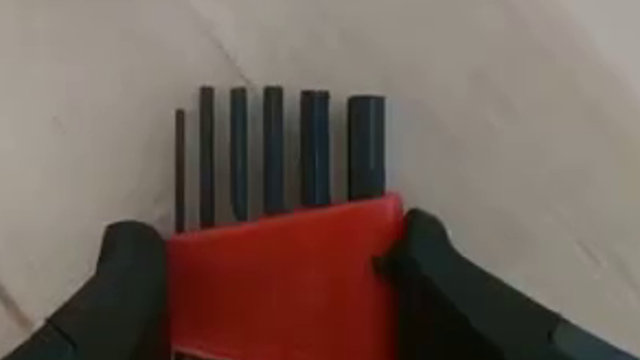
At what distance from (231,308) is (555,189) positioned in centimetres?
5.9

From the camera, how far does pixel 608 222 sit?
0.422 ft

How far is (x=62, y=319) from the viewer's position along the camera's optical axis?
2.81 inches

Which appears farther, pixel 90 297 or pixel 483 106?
pixel 483 106

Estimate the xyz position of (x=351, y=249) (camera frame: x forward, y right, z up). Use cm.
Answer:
(10.8, 0.4, -1.0)

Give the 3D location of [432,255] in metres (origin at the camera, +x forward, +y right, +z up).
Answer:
(0.098, 0.014, -0.010)

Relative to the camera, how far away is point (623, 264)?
13.0 cm

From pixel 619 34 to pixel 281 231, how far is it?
0.067 metres

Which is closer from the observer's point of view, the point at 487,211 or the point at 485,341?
the point at 485,341

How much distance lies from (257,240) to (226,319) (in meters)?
0.013

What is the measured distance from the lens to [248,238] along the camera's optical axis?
0.108 m

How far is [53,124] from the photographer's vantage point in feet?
0.381

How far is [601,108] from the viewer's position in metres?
0.127

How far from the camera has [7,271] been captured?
0.118 meters

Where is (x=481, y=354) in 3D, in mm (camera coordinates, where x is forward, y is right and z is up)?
(78, 16, -18)

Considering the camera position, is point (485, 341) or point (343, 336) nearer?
point (485, 341)

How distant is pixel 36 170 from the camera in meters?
0.117

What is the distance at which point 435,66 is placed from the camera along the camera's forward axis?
0.403 feet

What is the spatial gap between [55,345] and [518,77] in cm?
8.8

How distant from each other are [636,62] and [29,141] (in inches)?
4.07
